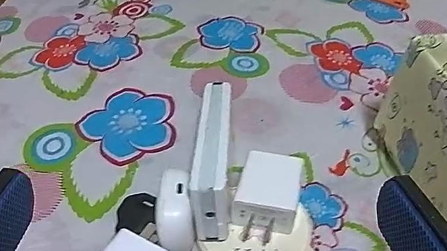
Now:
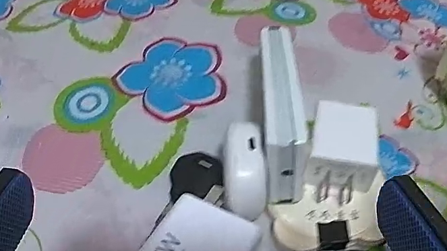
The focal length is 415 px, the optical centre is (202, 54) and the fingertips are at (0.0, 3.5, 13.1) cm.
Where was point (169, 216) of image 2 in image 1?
[108, 246]
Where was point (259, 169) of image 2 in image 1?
[185, 211]
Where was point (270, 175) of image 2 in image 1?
[195, 216]
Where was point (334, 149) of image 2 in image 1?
[256, 195]
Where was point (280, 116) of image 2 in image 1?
[205, 165]
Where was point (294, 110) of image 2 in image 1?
[218, 160]
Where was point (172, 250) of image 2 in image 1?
out of view
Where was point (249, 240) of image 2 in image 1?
out of view
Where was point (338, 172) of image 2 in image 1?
[261, 215]
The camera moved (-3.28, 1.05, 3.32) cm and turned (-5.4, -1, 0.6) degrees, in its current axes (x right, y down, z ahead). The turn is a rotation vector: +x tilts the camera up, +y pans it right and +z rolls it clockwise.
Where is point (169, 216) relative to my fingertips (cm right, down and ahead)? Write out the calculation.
In image 1: (108, 246)
Lens distortion: too large to triangulate
Depth ≈ 18.9 cm
Right of the camera ≈ -1.6 cm
Down from the camera ≈ 7.8 cm
From the fingertips = (right, down, depth) - fingertips = (-1.6, 7.8, 18.9) - (0.0, 3.5, 13.1) = (-1.6, 4.3, 5.8) cm
Would closing now pinch that exact spot? no
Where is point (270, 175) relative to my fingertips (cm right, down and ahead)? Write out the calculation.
In image 1: (195, 216)
Lens distortion: small
Without the rotation = (195, 216) rotated by (5.4, 1, -0.6) degrees = (204, 172)
Disparity in x = 204 - 270 = -66 px
Pixels from centre = 204 - 202 = 2 px
Depth = (focal length * move right - pixels from centre * move ahead) / disparity = (415 * (-3.28) - 2 * 3.32) / (-66) = (-1361.2 - 6.64) / (-66) = -1367.84 / (-66) = 20.7 cm
Right of the camera ≈ 3.5 cm
Down from the camera ≈ 6.4 cm
From the fingertips = (right, down, depth) - fingertips = (3.5, 6.4, 20.7) - (0.0, 3.5, 13.1) = (3.5, 2.9, 7.6) cm
Would closing now pinch that exact spot? no
